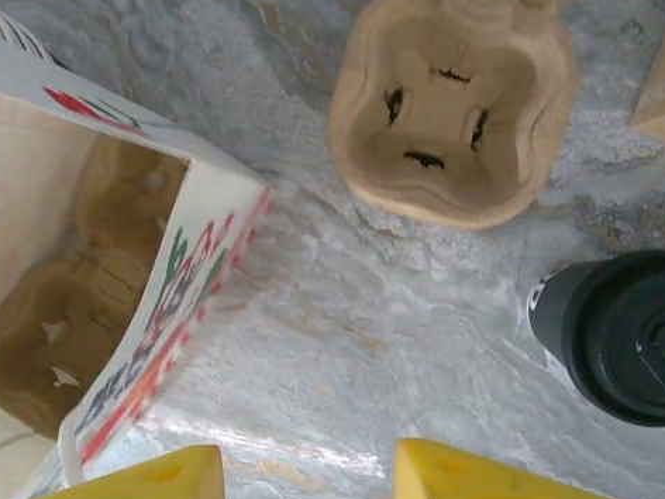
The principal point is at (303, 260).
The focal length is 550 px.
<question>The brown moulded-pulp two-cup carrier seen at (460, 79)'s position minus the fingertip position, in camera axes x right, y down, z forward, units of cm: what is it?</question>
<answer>8.1, -13.0, 19.4</answer>
